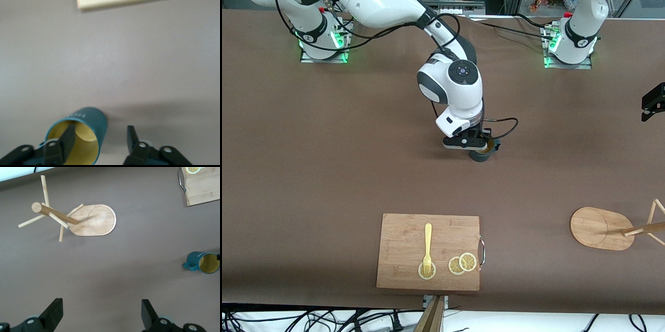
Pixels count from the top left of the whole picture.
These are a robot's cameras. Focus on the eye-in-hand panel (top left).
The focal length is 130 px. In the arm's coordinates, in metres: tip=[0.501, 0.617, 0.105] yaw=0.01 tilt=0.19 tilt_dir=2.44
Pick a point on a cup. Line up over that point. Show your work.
Cup: pixel (90, 120)
Where the gripper would land: (113, 112)
Error right in the image ≈ -0.028 m
Error up in the image ≈ 0.000 m
Image right, in the arm's axes = (cos(yaw), sin(yaw)) = (cos(0.01), sin(0.01)) = (1.000, 0.010)
Image up, in the arm's axes = (-sin(yaw), cos(yaw)) = (-0.010, 1.000)
Move = error right · image right + error up · image up = -0.028 · (1.000, 0.010) + 0.000 · (-0.010, 1.000) = (-0.028, 0.000) m
New position = tip + move = (0.501, 0.617) + (-0.028, 0.000) = (0.473, 0.617) m
Distance to move = √((-0.028)² + 0.000²) = 0.028 m
Lined up already (within 0.02 m)? 0.028 ≥ 0.02, so no
